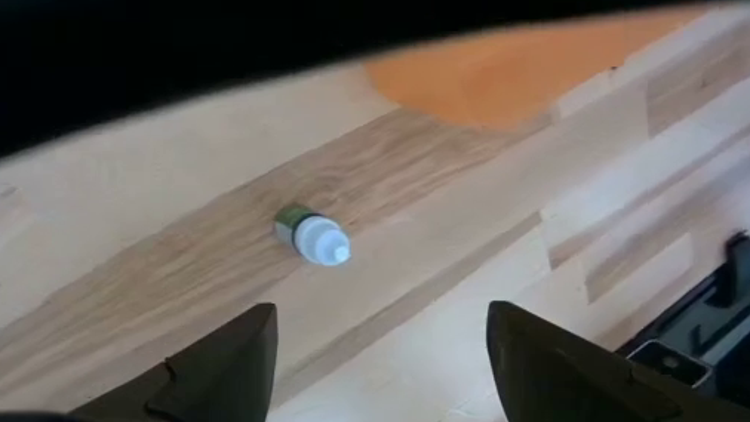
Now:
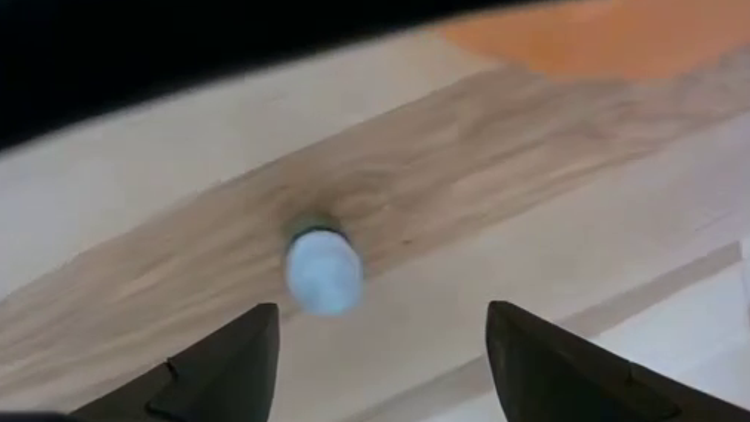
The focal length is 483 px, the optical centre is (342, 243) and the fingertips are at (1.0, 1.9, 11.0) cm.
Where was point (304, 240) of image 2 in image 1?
[309, 221]
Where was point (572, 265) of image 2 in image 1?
[450, 232]
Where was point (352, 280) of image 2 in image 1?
[347, 244]
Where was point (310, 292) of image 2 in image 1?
[324, 253]
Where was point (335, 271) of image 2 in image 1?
[338, 238]
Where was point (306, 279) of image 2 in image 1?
[319, 245]
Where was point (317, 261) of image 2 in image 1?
[327, 232]
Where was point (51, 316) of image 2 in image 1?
[99, 299]
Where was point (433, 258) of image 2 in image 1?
[368, 232]
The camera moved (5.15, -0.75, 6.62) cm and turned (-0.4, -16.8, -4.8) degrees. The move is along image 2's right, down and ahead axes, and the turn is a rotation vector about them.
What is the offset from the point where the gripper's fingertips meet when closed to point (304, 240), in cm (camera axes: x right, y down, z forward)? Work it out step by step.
Match in image 1: (309, 221)
Lens distortion: small
Corrected for the turn = (309, 221) rotated by (0.4, 16.8, 4.8) degrees = (455, 220)
Parallax in x = 455 − 304 = 151 px
Pixels from centre = 455 − 342 = 113 px
Depth = (focal length × move right − pixels from centre × move ahead) / parallax = (483 × 5.15 − 113 × 6.62) / 151 = (2487.45 − 748.06) / 151 = 1739.39 / 151 = 11.5 cm
Right of the camera = (x − centre x) × depth / focal length = (304 − 342) × 11.5 / 483 = -0.9 cm
Down from the camera = (y − centre y) × depth / focal length = (240 − 243) × 11.5 / 483 = -0.1 cm
Offset = (right, down, depth) − fingertips = (-0.9, -0.1, 11.5) − (1.0, 1.9, 11.0) = (-1.9, -2.0, 0.5) cm
Between the fingers? maybe
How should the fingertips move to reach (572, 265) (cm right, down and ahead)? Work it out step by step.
Match in image 1: (450, 232)
Lens distortion: small
Corrected for the turn = (450, 232) rotated by (0.4, 16.8, 4.8) degrees = (615, 244)
Parallax in x = 615 − 572 = 43 px
Pixels from centre = 615 − 342 = 273 px
Depth = (focal length × move right − pixels from centre × move ahead) / parallax = (483 × 5.15 − 273 × 6.62) / 43 = (2487.45 − 1807.26) / 43 = 680.19 / 43 = 15.8 cm
Right of the camera = (x − centre x) × depth / focal length = (572 − 342) × 15.8 / 483 = 7.5 cm
Down from the camera = (y − centre y) × depth / focal length = (265 − 243) × 15.8 / 483 = 0.7 cm
Offset = (right, down, depth) − fingertips = (7.5, 0.7, 15.8) − (1.0, 1.9, 11.0) = (6.5, -1.2, 4.8) cm
Between the fingers? no
